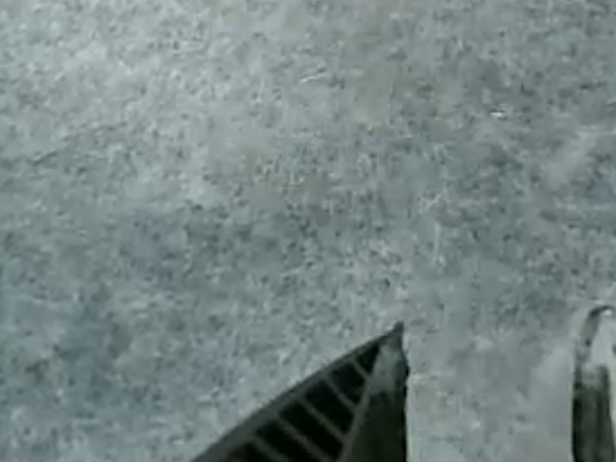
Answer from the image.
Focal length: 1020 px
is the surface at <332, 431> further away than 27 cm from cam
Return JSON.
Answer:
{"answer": false}
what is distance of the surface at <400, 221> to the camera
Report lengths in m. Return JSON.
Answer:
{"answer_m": 0.212}
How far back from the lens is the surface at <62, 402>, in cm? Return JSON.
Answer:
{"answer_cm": 21.2}
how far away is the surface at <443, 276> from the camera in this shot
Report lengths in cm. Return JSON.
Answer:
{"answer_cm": 20.7}
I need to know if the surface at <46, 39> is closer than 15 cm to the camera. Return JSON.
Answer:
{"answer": false}
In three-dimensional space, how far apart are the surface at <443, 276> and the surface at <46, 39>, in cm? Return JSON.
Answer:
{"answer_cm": 10.5}
